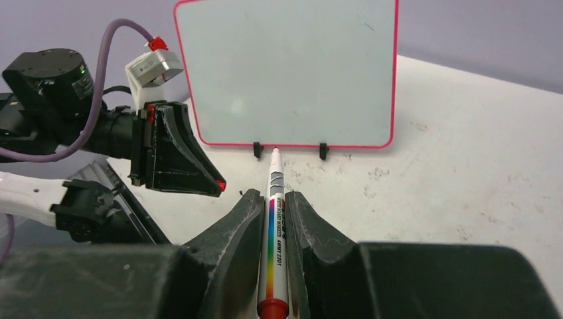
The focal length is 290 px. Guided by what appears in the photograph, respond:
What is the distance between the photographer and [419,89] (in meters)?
0.648

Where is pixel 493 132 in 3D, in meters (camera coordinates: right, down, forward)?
(0.399, -0.049, 0.530)

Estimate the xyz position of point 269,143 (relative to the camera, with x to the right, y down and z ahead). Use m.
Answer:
(-0.020, -0.033, 0.612)

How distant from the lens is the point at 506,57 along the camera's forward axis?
1.918 ft

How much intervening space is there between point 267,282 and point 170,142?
0.891ft

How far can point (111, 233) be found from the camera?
1.730 ft

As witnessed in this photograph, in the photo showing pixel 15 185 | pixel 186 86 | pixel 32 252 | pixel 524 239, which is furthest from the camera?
pixel 186 86

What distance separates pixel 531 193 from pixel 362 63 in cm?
33.5

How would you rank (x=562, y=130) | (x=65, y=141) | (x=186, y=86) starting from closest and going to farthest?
(x=65, y=141)
(x=562, y=130)
(x=186, y=86)

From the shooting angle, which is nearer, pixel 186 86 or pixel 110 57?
pixel 110 57

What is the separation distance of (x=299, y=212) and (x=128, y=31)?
0.751 m

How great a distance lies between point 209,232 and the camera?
0.286 feet

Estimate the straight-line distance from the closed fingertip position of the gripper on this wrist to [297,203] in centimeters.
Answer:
3.5

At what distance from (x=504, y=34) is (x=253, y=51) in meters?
0.494

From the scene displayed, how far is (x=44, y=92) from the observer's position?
11.07 inches

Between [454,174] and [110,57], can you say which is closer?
[454,174]

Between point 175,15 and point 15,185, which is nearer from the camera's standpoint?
point 15,185

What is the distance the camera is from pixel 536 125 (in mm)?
517

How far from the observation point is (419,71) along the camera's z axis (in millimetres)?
684

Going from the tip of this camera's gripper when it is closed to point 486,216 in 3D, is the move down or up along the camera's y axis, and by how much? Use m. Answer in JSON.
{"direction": "down", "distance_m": 0.070}

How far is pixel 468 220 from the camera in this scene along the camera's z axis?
17.30 inches

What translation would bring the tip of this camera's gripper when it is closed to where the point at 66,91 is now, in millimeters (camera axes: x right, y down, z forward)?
(-212, -87, 138)

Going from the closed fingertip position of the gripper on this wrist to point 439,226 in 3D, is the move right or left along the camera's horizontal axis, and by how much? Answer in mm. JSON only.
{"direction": "right", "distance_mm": 253}

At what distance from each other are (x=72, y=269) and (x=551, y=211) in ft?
1.905

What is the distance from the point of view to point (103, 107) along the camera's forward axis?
0.345 m

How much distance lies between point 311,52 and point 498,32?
387 mm

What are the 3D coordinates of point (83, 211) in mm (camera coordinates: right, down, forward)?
(-317, 84, 463)
